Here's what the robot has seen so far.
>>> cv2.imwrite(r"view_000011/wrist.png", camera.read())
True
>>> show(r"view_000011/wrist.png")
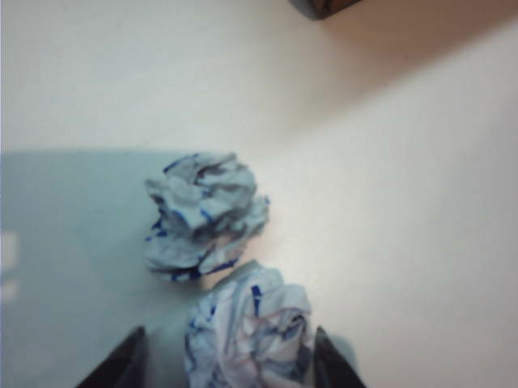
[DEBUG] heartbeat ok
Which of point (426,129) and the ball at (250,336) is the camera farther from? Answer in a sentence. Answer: My answer is point (426,129).
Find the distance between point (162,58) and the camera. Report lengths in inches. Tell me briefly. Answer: Depth: 4.8 inches.
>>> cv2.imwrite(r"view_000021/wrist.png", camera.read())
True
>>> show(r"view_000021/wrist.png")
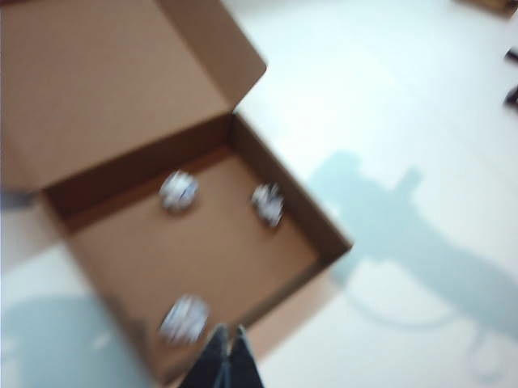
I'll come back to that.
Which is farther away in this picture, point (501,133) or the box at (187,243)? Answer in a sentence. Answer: Point (501,133) is further.
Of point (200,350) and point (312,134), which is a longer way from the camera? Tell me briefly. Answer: Probably point (312,134).
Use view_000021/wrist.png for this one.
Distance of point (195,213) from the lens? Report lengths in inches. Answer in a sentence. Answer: I'd estimate 15.0 inches.
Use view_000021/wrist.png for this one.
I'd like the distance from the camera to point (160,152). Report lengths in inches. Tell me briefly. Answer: Roughly 14.2 inches from the viewpoint.
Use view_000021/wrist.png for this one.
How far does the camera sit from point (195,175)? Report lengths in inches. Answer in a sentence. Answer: Point (195,175) sits about 15.8 inches away.
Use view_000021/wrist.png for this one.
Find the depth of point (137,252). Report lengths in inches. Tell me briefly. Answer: Around 13.8 inches.
